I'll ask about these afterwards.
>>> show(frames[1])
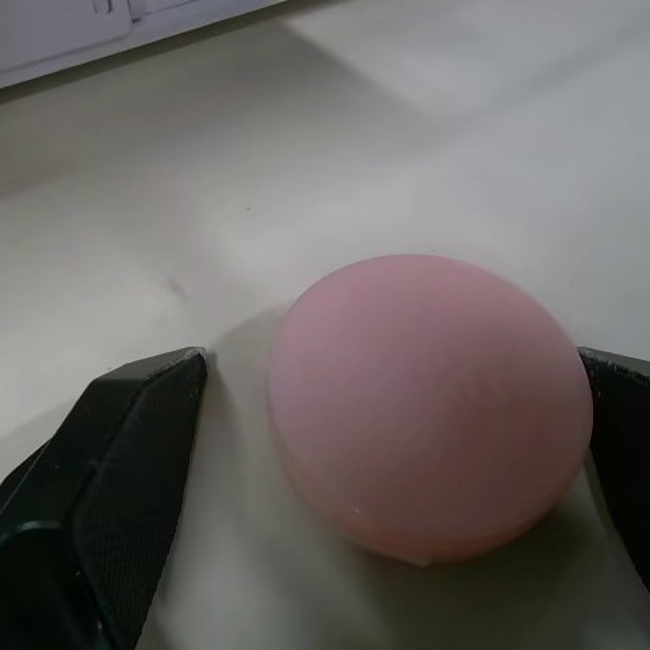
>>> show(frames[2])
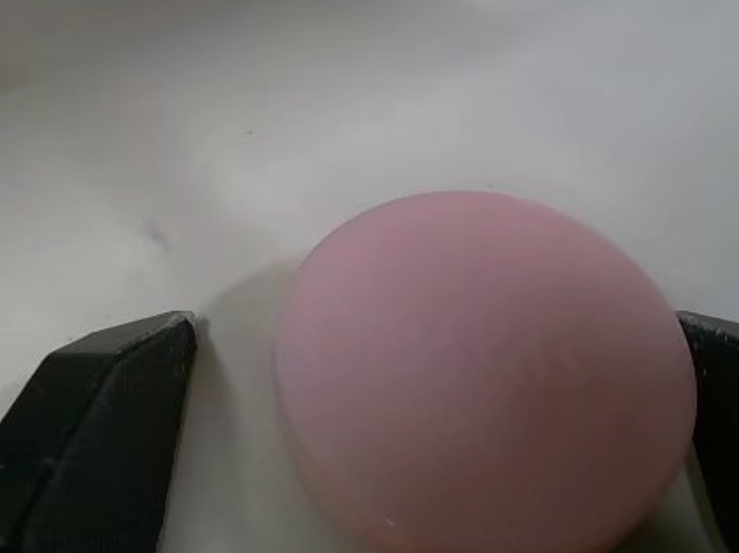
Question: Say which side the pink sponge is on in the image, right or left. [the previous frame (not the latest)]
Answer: Right

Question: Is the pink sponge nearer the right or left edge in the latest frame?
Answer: Right

